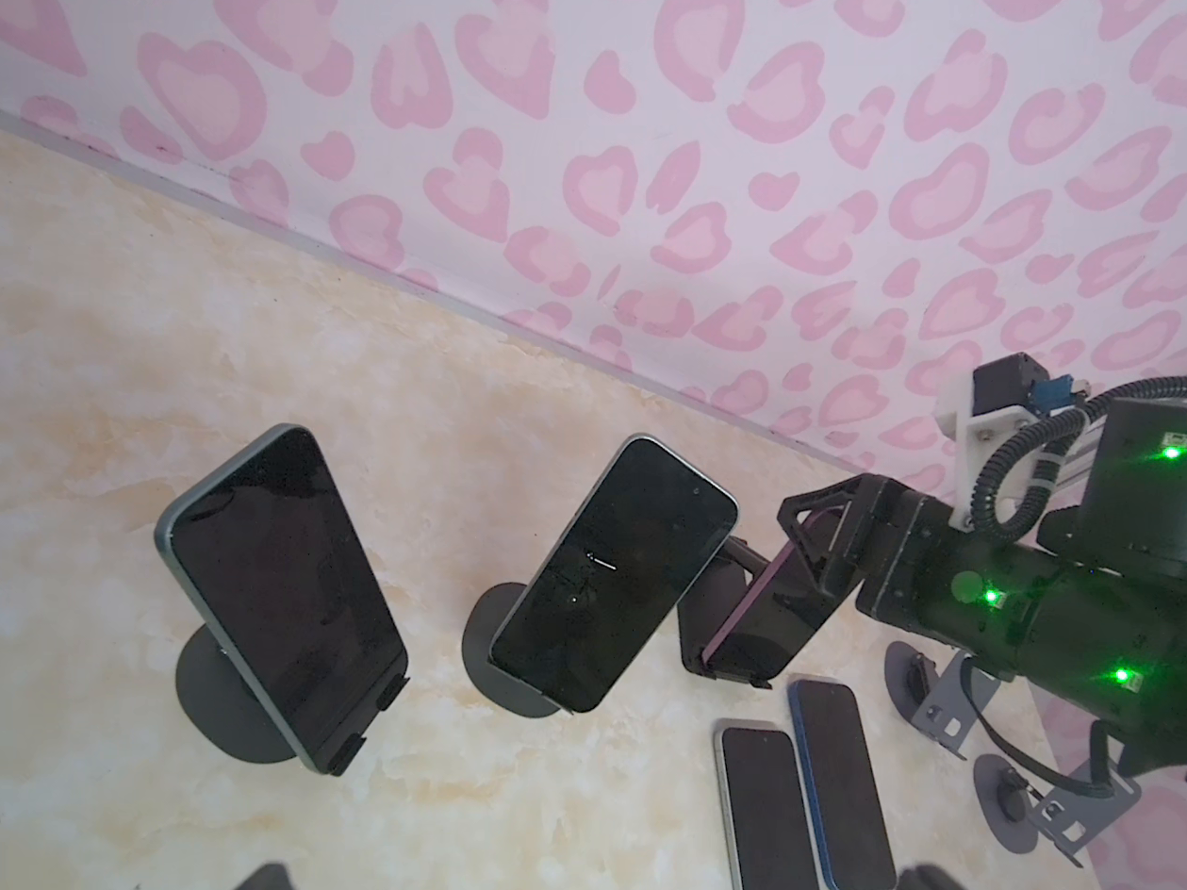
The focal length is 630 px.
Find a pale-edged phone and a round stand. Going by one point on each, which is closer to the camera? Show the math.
Pale-edged phone: at (261, 550), depth ≈ 24.6 cm
Round stand: at (217, 699), depth ≈ 31.7 cm
Compare the depths: 24.6 < 31.7
Closer: pale-edged phone
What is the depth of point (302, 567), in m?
0.27
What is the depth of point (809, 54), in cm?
41.3
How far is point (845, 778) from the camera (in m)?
0.50
